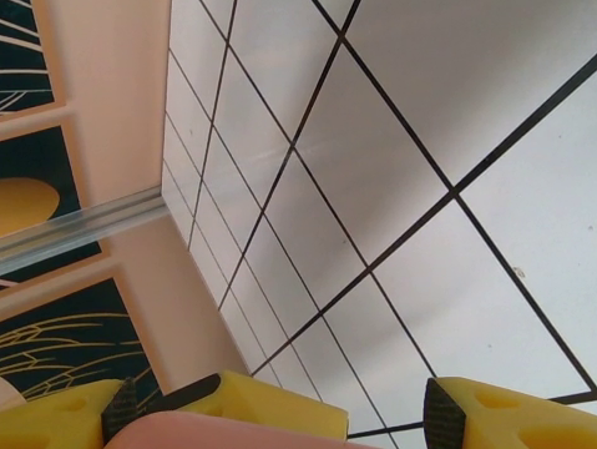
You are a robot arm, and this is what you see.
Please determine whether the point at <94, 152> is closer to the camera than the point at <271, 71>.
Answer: No.
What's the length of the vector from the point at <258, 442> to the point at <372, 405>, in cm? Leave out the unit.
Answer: 33.8
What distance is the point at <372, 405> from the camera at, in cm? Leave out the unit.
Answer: 38.2
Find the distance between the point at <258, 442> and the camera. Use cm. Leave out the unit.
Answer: 6.8
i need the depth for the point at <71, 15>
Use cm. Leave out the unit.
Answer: 44.1
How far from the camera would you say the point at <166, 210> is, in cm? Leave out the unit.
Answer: 81.0
